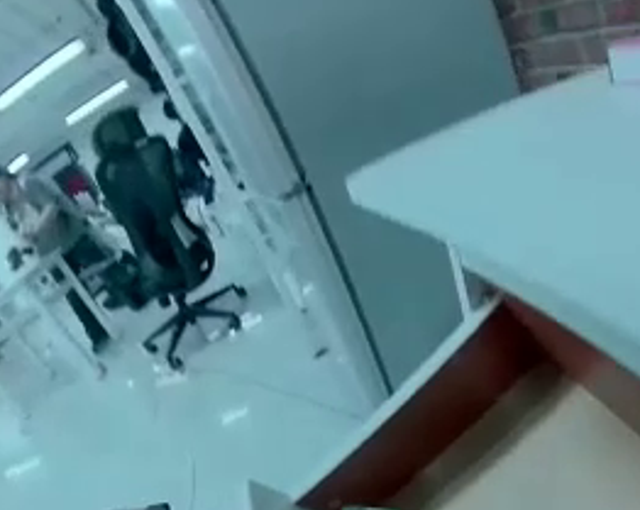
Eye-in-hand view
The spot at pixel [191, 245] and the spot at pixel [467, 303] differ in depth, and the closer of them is the spot at pixel [467, 303].
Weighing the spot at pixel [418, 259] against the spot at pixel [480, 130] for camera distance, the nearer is the spot at pixel [480, 130].
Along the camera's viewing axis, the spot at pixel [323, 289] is 74.3 cm out.
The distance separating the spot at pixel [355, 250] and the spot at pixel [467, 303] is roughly 41.7 cm.
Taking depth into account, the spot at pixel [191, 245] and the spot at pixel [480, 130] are 163.5 cm apart.
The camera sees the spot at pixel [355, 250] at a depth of 73.7 cm.
